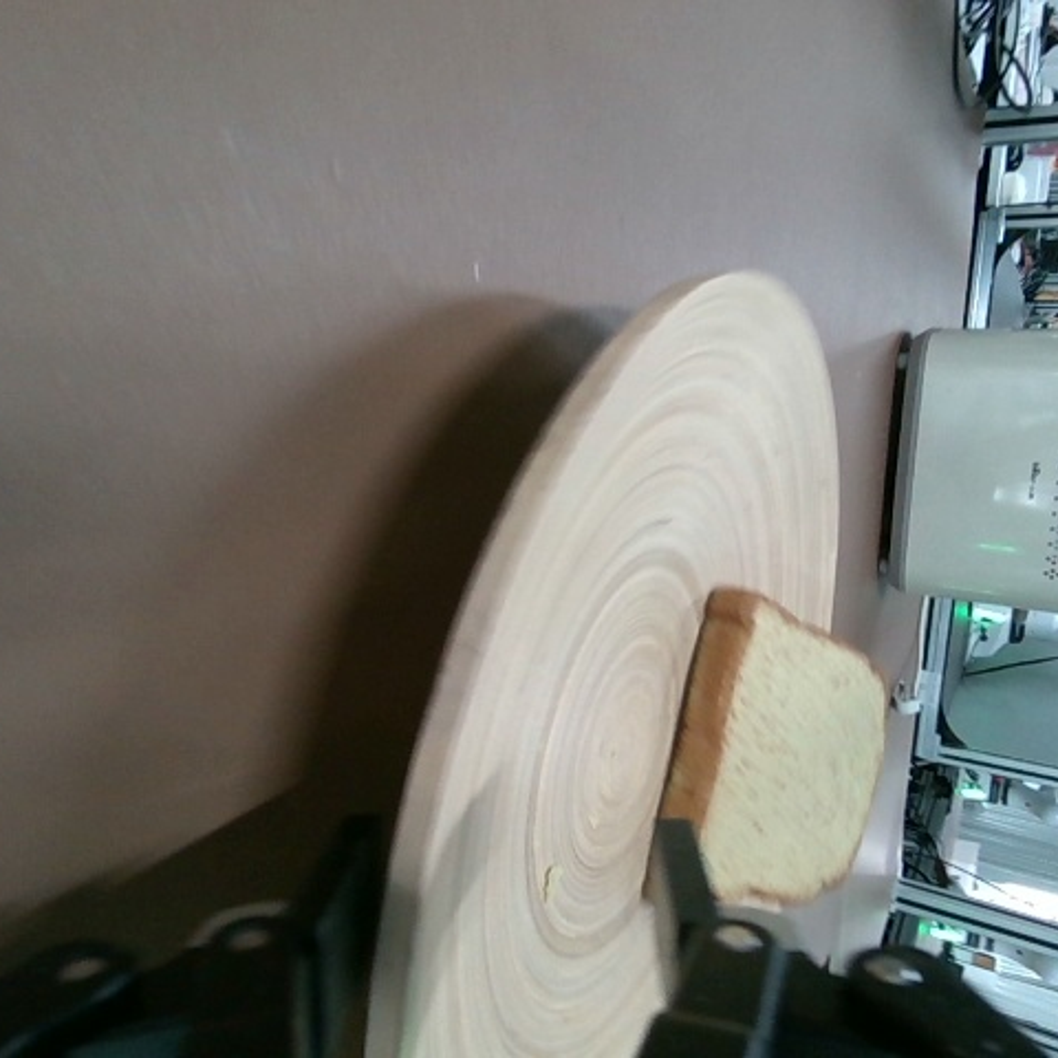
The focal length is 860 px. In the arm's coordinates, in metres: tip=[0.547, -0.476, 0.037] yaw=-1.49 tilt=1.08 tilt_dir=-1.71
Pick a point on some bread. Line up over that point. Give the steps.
Bread: pixel (779, 743)
Spot straight below the gripper: (478, 847)
Error right in the image ≈ 0.166 m
Error up in the image ≈ -0.058 m, after correcting for the viewing angle (in raw pixels, the point is above the landing spot)
Image right, in the arm's axes = (cos(yaw), sin(yaw)) = (cos(-1.49), sin(-1.49)) = (0.081, -0.997)
Image up, in the arm's axes = (-sin(yaw), cos(yaw)) = (0.997, 0.081)
Move = error right × image right + error up × image up = 0.166 × (0.081, -0.997) + (-0.058) × (0.997, 0.081) = (-0.044, -0.170) m
Target = tip + move = (0.547, -0.476) + (-0.044, -0.170) = (0.503, -0.646) m
Distance to move = √((-0.044)² + (-0.170)²) = 0.176 m
Lined up before moving (within 0.02 m)? 0.176 ≥ 0.02, so no
